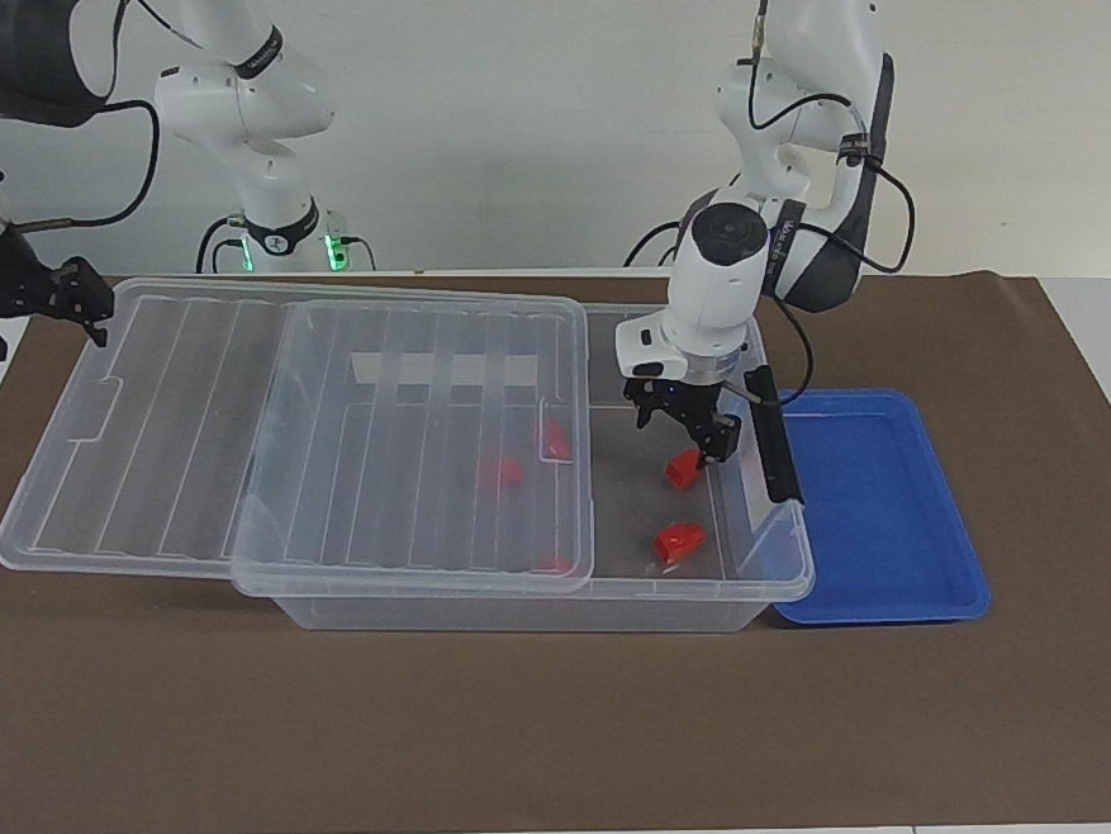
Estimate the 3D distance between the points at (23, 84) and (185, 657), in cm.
60.6
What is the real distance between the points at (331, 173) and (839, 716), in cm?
154.4
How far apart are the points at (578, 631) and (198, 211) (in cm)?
149.1
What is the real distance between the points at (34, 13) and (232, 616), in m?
0.632
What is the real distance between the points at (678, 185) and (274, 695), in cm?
149.0
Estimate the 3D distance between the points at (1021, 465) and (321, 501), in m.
0.921
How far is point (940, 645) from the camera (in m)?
0.904
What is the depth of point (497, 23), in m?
1.547
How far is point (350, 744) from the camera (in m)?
0.832
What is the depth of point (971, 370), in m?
1.150
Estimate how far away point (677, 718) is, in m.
0.854
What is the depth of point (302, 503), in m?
0.798
